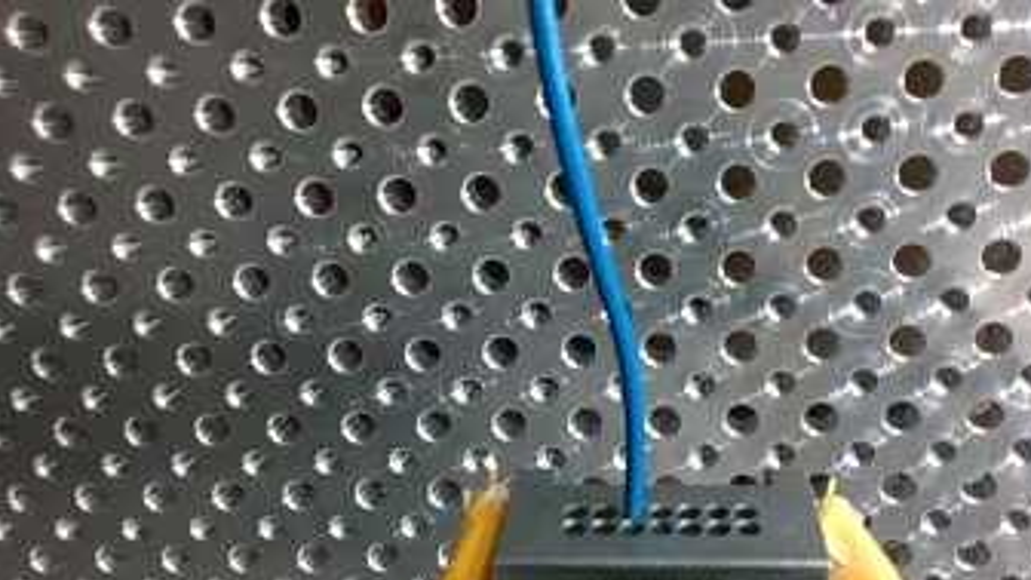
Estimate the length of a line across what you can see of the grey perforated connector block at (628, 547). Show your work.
Physical span ≈ 4.3 cm
Edge pixels: (498, 547), (823, 547)
Apparent span = 823 - 498 = 325 px
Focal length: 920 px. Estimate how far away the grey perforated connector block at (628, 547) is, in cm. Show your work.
Distance from the camera = focal length · physical span / apparent span = 920 · 4.3 / 325 = 12.2 cm
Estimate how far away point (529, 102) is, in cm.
21.0
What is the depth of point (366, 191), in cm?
22.0
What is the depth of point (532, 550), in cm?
12.3
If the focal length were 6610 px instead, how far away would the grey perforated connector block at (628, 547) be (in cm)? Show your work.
Distance from the camera = focal length · physical span / apparent span = 6610 · 4.3 / 325 = 87.5 cm
